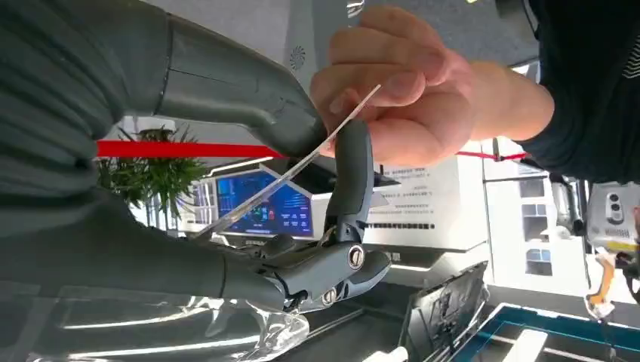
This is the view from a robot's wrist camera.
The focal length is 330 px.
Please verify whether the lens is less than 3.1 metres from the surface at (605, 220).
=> yes
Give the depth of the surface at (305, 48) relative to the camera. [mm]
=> Somewhere near 1184 millimetres.
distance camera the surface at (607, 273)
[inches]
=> Maybe 55.8 inches.
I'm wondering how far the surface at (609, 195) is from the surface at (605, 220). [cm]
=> About 11.0 centimetres, straight-line.
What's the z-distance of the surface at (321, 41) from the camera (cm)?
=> 117.5 centimetres, roughly.
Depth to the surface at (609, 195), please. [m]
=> 1.386 metres, roughly.
